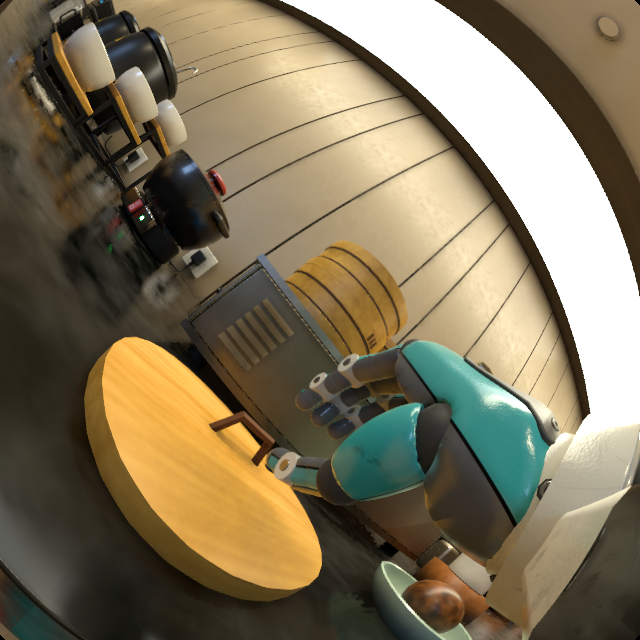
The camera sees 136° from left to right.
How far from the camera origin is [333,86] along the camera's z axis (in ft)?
3.03

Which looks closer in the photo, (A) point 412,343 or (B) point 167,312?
(A) point 412,343

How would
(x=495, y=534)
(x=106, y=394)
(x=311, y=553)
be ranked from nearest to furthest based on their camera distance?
(x=495, y=534) → (x=106, y=394) → (x=311, y=553)

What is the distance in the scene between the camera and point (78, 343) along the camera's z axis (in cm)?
8.5

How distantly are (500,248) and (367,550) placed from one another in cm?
129.0

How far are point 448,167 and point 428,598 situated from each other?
1.38m

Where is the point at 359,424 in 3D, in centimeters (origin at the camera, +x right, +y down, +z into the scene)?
(1.9, 4.9, 12.0)

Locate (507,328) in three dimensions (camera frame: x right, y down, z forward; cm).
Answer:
(84.1, 3.8, 101.2)

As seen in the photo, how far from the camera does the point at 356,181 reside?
891mm

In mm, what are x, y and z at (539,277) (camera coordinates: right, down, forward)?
(1178, -228, 1106)

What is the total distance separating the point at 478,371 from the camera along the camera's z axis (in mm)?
60

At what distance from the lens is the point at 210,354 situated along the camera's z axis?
25.1cm

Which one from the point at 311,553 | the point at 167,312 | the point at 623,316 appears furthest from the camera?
the point at 623,316

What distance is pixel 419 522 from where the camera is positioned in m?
0.29

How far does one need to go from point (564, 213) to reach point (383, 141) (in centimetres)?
87.3

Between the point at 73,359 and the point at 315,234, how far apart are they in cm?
81.9

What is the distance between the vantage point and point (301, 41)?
0.93 meters

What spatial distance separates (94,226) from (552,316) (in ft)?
5.88

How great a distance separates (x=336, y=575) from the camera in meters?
0.12

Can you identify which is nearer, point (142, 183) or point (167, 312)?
point (167, 312)

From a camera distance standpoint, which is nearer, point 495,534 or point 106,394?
point 495,534

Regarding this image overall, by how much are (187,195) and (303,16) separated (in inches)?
69.20

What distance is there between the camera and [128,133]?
38.3 centimetres
